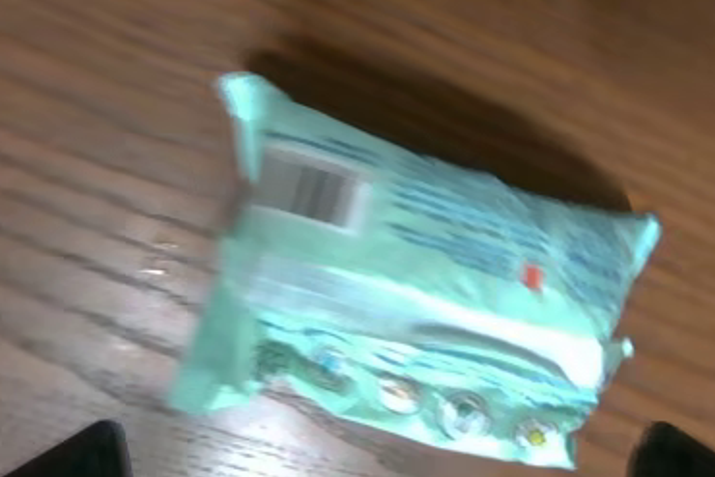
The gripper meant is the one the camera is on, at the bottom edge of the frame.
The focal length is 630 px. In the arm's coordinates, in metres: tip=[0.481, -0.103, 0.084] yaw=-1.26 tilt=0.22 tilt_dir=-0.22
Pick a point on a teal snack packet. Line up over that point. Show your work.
Teal snack packet: pixel (422, 288)
Spot straight below the gripper: (344, 319)
Error right in the image ~ 0.017 m
Error up in the image ~ 0.008 m
Image right, in the arm's axes = (cos(yaw), sin(yaw)) = (cos(-1.26), sin(-1.26)) = (0.306, -0.952)
Image up, in the arm's axes = (-sin(yaw), cos(yaw)) = (0.952, 0.306)
Move = error right * image right + error up * image up = 0.017 * (0.306, -0.952) + 0.008 * (0.952, 0.306) = (0.013, -0.014) m
Target = tip + move = (0.481, -0.103) + (0.013, -0.014) = (0.494, -0.117) m
Distance to move = sqrt(0.013**2 + (-0.014)**2) = 0.019 m
Lined up before the move (within 0.02 m)? 0.019 < 0.02, so yes
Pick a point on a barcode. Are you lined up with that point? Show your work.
Barcode: pixel (306, 186)
Spot straight below the gripper: (344, 319)
Error right in the image ~ -0.008 m
Error up in the image ~ 0.030 m
Image right, in the arm's axes = (cos(yaw), sin(yaw)) = (cos(-1.26), sin(-1.26)) = (0.306, -0.952)
Image up, in the arm's axes = (-sin(yaw), cos(yaw)) = (0.952, 0.306)
Move = error right * image right + error up * image up = -0.008 * (0.306, -0.952) + 0.030 * (0.952, 0.306) = (0.026, 0.017) m
Target = tip + move = (0.481, -0.103) + (0.026, 0.017) = (0.507, -0.086) m
Distance to move = sqrt(0.026**2 + 0.017**2) = 0.031 m
Lined up (within 0.02 m)? 0.031 >= 0.02, so no
